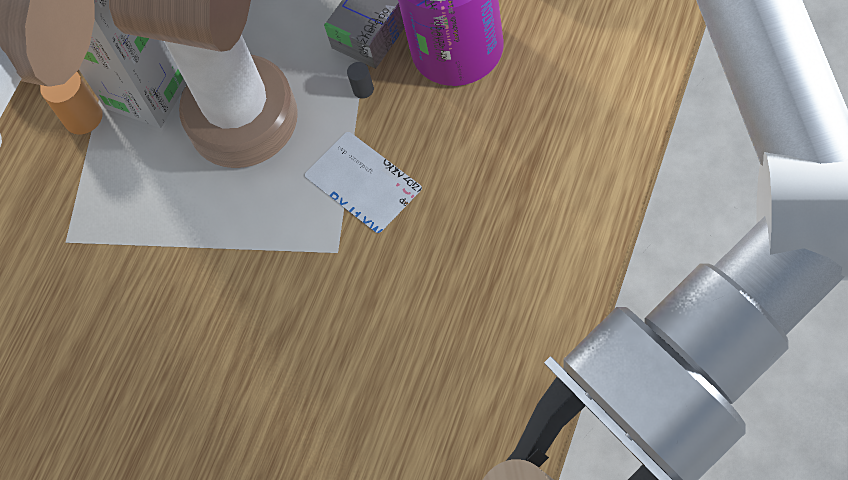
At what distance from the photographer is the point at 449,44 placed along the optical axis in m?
1.03

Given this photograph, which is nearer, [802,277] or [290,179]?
[802,277]

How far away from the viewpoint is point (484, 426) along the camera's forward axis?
3.174 ft

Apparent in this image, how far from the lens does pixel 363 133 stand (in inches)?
42.85

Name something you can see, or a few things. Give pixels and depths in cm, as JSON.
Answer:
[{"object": "cap", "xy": [360, 80], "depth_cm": 107.7}, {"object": "cylinder", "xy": [74, 105], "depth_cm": 108.5}]

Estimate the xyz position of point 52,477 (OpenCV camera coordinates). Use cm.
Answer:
(-28.2, 18.1, 99.3)

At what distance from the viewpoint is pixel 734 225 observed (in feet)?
6.47

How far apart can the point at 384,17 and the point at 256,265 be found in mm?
234

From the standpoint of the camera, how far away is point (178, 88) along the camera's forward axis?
1.12 metres

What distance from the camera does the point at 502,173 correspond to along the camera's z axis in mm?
1056

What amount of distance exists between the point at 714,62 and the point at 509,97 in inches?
43.33

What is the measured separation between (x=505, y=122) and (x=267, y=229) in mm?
214

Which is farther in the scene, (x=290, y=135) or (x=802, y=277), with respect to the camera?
(x=290, y=135)

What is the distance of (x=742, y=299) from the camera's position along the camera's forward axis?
707 millimetres

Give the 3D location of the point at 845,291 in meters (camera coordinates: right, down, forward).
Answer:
(0.616, 0.075, 1.907)

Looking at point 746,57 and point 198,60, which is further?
point 198,60

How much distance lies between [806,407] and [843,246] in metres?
1.20

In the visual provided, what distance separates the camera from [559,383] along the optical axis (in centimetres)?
75.3
